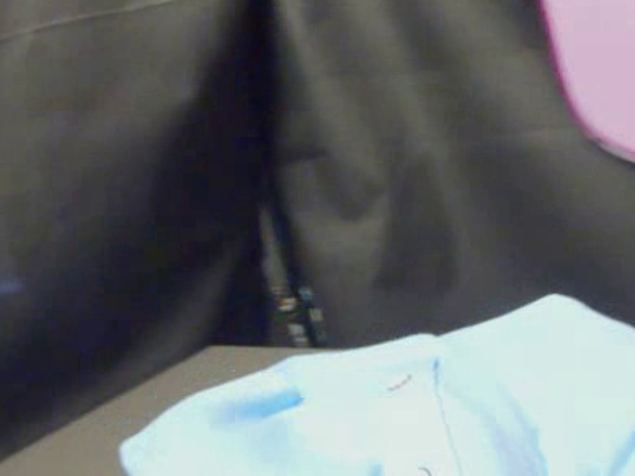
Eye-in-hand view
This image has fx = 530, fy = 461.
Depth reading at the spot at x=168, y=286? Tell me briefly. -> Close to 0.508 m.
Compute the depth of the spot at x=157, y=167 in camera coordinates. Tell me briefly. -> The spot at x=157, y=167 sits about 0.496 m away.
How far into the scene is the spot at x=542, y=127, counting from the camera? Tell me briefly. -> I'd estimate 0.460 m.
If I'm looking through this camera, how far away is the spot at x=56, y=279? Tell me briefly. -> About 0.419 m.
what is distance of the spot at x=257, y=98 to the camera
Tell me briefly. -> Close to 0.596 m.
The spot at x=495, y=48 — depth? Tell me briefly. -> Depth: 0.466 m.
what is distance of the spot at x=185, y=220 to the camera
Tell me briefly. -> Somewhere near 0.526 m.
dist the spot at x=168, y=286 to the spot at x=495, y=48? Tell me briefly. -> Roughly 0.401 m in a straight line.
